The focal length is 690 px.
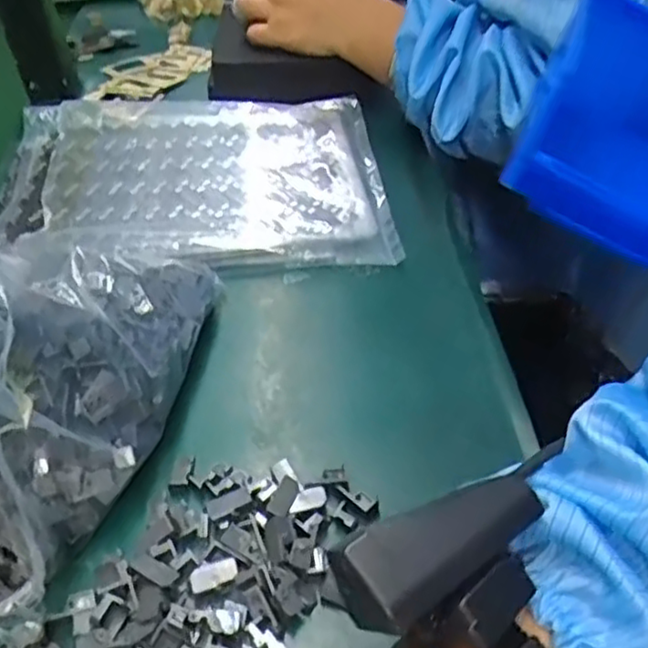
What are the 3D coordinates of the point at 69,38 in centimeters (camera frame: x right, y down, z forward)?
(-27.8, -31.2, 75.1)

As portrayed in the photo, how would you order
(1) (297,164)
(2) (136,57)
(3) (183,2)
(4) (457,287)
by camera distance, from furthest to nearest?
1. (3) (183,2)
2. (2) (136,57)
3. (1) (297,164)
4. (4) (457,287)

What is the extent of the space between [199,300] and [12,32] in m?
0.363

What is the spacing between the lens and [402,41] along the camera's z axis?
0.527 metres

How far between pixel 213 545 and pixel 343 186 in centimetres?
28.0

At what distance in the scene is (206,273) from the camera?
1.384ft

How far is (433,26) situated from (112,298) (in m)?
0.315

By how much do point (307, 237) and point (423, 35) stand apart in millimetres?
188

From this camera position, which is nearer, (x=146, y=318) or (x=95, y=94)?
(x=146, y=318)

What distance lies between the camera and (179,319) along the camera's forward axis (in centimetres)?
37.1

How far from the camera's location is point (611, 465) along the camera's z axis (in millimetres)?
247

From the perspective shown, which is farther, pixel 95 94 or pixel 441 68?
pixel 95 94

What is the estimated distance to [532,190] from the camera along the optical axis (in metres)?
0.318

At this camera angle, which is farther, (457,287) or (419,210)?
(419,210)

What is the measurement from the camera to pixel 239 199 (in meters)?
0.489

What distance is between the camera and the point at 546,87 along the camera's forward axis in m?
0.430

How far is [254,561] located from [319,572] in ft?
0.096

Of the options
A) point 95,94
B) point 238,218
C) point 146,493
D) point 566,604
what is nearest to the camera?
point 566,604

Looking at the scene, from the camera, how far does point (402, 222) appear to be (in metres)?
0.465

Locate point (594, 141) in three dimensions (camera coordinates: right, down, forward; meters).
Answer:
(0.164, -0.111, 0.415)

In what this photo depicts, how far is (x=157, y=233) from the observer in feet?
1.507

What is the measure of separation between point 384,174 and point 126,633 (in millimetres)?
354

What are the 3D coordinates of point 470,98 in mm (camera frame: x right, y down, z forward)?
(105, -161, 490)
